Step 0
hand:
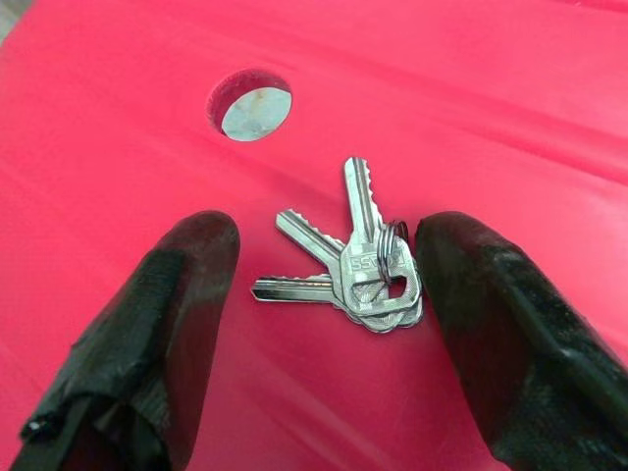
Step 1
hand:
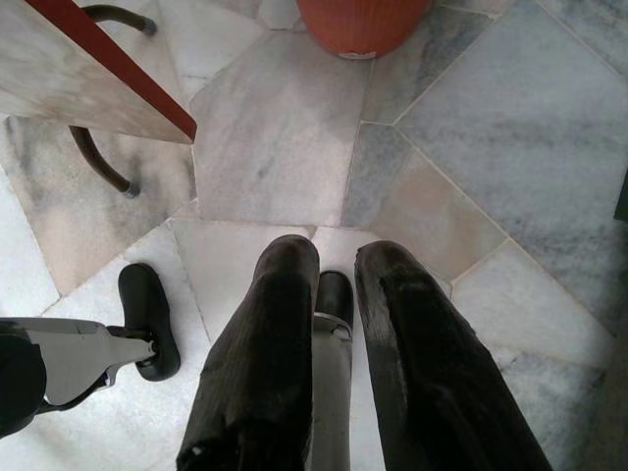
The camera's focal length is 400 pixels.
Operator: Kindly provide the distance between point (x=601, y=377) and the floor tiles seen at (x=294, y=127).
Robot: About 25.2 inches
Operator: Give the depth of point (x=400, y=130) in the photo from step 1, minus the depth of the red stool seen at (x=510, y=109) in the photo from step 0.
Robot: 21.2 inches
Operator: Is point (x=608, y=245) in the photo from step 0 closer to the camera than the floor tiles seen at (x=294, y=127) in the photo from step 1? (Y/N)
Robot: Y
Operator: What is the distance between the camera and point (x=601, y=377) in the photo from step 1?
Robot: About 24.5 inches
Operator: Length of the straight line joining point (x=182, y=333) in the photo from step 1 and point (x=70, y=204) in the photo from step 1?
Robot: About 11.8 inches
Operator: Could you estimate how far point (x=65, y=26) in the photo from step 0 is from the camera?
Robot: About 7.1 inches
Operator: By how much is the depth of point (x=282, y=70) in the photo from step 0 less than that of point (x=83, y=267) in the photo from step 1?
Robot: 21.7 inches
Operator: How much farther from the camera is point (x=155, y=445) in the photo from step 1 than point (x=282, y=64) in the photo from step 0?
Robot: 21.2 inches
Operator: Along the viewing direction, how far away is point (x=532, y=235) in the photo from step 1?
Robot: About 24.8 inches
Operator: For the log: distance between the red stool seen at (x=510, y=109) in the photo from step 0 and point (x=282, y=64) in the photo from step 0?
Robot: About 3.0 inches
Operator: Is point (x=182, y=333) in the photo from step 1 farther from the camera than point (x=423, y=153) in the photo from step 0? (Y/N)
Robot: Y
